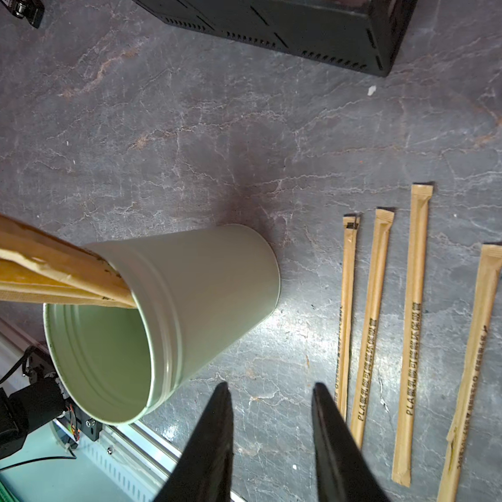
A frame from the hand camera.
Do you know how far the fingertips are from the pale mint-green cup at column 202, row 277?
117 millimetres.
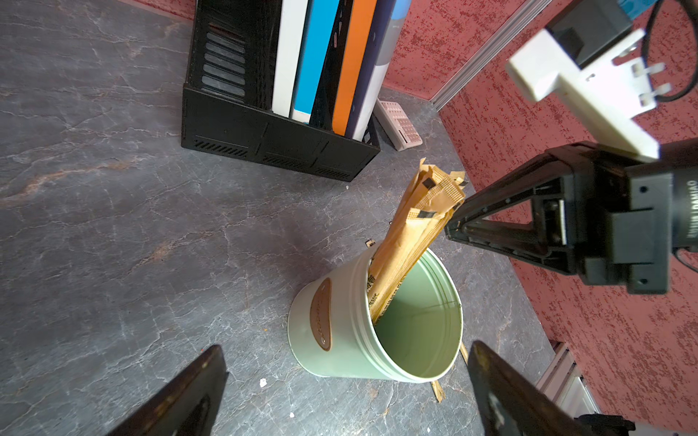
Do you know how far the fingertips are from the pale mint-green cup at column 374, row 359?
91 millimetres.
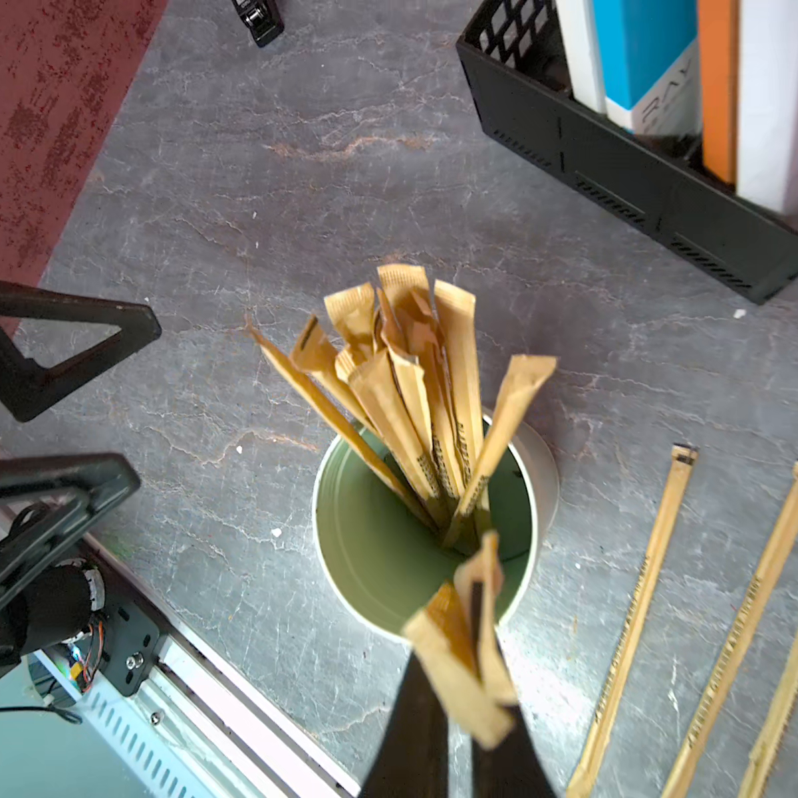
Do you know how far the fingertips are from the pale mint-green cup?
157 millimetres.
